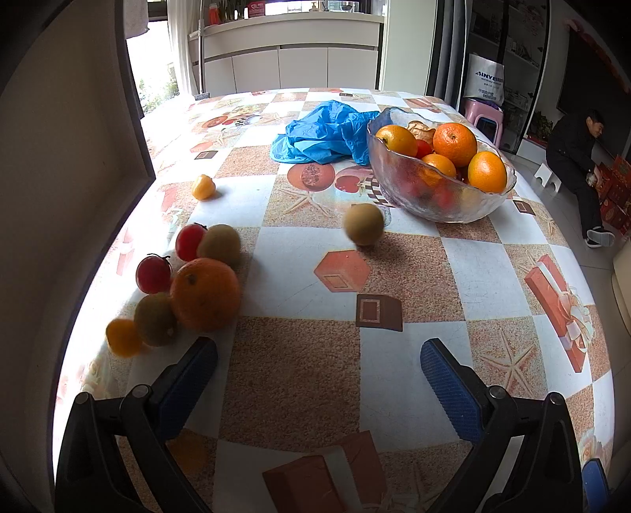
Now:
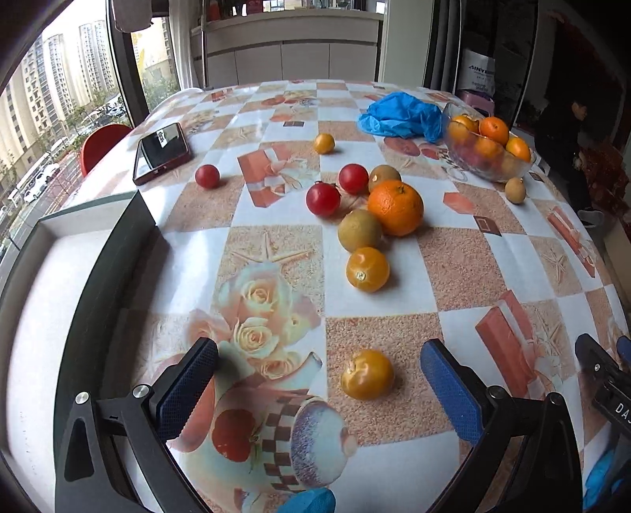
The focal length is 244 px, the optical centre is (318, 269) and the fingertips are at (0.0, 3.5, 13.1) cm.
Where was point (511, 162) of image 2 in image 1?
[463, 194]
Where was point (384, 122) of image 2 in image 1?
[295, 145]
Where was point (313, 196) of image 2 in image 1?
[137, 272]
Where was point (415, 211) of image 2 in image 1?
[205, 309]
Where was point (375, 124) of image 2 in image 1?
[285, 148]
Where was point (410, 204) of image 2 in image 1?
[199, 300]
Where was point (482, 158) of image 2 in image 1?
[415, 190]
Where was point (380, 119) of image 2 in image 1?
[293, 140]
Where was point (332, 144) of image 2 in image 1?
[211, 187]
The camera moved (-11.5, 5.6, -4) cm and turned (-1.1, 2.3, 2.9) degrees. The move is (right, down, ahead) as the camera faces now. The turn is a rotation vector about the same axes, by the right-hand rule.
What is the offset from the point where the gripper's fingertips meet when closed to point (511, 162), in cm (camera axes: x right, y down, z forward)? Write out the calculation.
Same point in image 1: (463, 194)
Lens distortion: too large to triangulate
Depth: about 17.2 cm
Right of the camera: about 19.7 cm
Down from the camera: about -10.9 cm
From the fingertips = (right, down, depth) - fingertips = (19.7, -10.9, 17.2) - (0.0, 3.5, 13.1) = (19.7, -14.4, 4.1) cm
Would the fingertips close on that exact spot? no
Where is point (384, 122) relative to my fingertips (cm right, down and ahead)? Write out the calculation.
Same point in image 1: (295, 145)
Lens distortion: too large to triangulate
Depth: about 24.5 cm
Right of the camera: about 7.9 cm
Down from the camera: about -17.6 cm
From the fingertips = (right, down, depth) - fingertips = (7.9, -17.6, 24.5) - (0.0, 3.5, 13.1) = (7.9, -21.1, 11.4) cm
Would the fingertips close on that exact spot? no
